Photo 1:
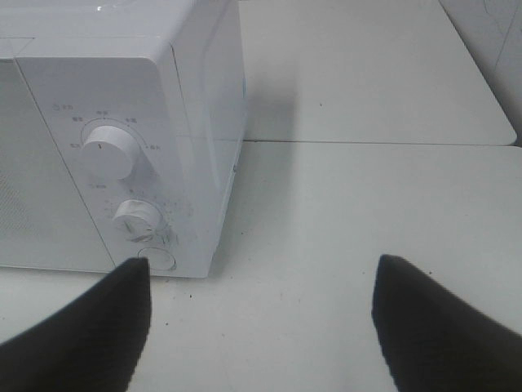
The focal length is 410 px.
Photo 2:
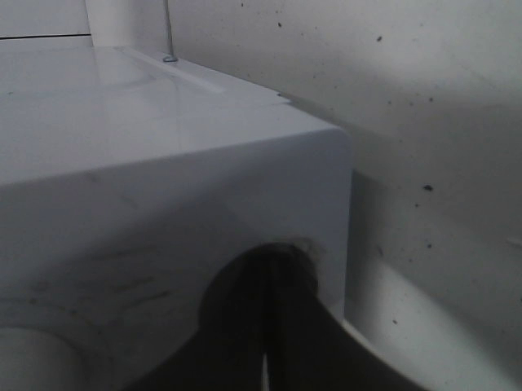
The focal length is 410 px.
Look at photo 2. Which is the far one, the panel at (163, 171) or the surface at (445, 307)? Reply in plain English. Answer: It's the surface at (445, 307).
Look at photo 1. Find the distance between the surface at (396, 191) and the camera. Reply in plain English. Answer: Around 51.3 centimetres.
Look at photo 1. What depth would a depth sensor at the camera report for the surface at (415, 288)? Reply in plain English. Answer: Somewhere near 9.6 centimetres.
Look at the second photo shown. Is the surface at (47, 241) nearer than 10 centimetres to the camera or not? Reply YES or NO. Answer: YES.
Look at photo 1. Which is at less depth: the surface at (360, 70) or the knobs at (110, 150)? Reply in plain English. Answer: The knobs at (110, 150) is nearer.
